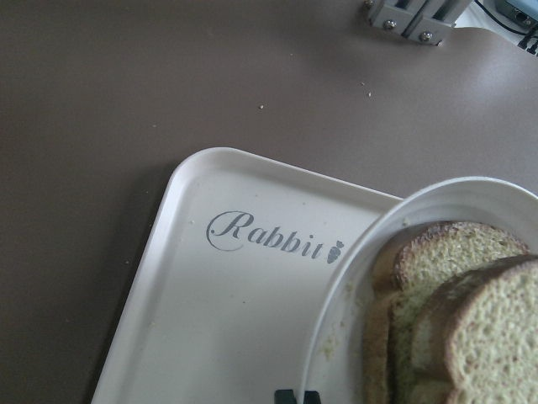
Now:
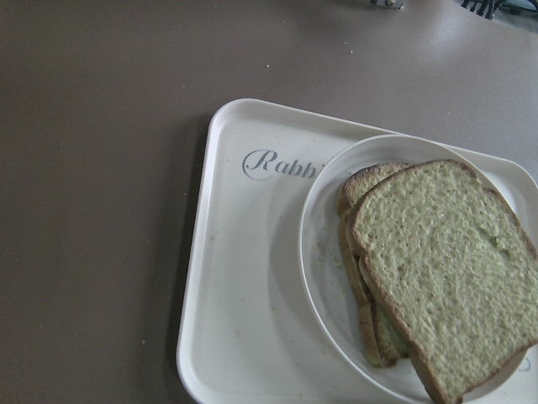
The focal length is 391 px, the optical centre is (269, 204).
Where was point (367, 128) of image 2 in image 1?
[374, 193]
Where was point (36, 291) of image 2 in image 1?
out of view
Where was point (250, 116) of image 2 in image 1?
[227, 169]
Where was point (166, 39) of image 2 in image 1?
[142, 69]
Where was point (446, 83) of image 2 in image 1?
[488, 140]
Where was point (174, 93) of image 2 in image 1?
[139, 134]
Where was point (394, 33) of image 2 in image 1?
[427, 74]
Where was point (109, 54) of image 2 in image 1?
[70, 84]
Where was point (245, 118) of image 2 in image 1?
[219, 170]
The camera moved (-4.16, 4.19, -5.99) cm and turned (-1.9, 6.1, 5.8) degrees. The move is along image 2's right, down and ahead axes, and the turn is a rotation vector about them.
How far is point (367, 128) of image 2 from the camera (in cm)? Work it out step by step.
Same point in image 1: (374, 193)
Lens distortion: small
Corrected for the turn = (374, 193) rotated by (1.9, -6.1, -5.8) degrees = (328, 172)
Parallax in y = 172 - 128 = 44 px
Pixels from centre = 172 - 204 = -32 px
Depth = (focal length * move down - pixels from centre * move ahead) / parallax = (391 * 4.19 - (-32) * (-5.99)) / 44 = (1638.29 - 191.68) / 44 = 1446.61 / 44 = 32.9 cm
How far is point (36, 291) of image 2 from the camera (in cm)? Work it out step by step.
Same point in image 1: out of view, so can't triangulate
Estimated depth ~ 22.9 cm
